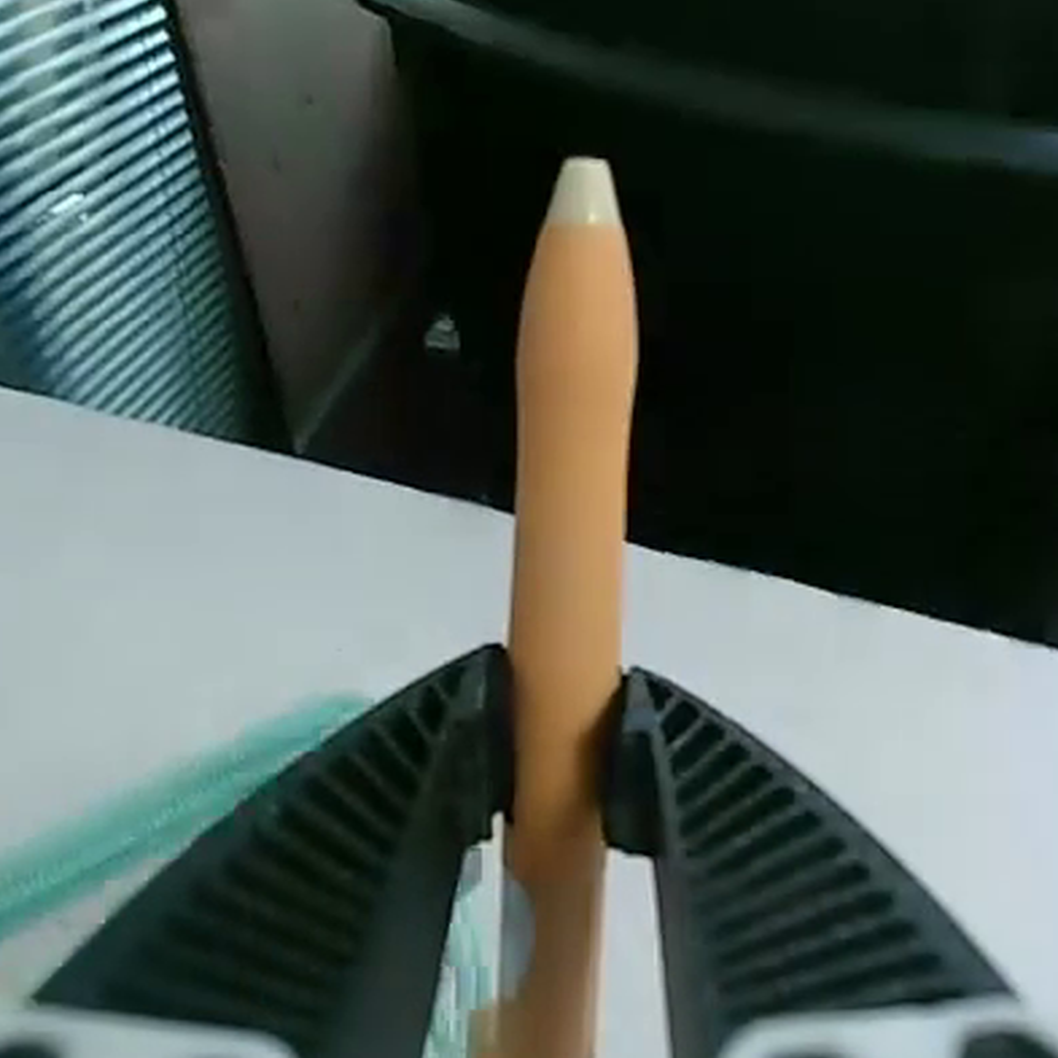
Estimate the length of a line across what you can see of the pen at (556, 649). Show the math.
Real span ≈ 1.3 cm
Edges: (506, 647), (619, 653)
Span in pixels = √((619 − 506)² + (653 − 647)²) = 113 px
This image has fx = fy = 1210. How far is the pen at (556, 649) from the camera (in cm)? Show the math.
Distance = focal length × real span ÷ span in pixels = 1210 × 1.3 ÷ 113 = 13.9 cm
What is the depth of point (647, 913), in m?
0.44
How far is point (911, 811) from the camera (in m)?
0.49
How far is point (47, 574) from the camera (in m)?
0.56
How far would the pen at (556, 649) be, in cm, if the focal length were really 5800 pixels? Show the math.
Distance = focal length × real span ÷ span in pixels = 5800 × 1.3 ÷ 113 = 66.7 cm
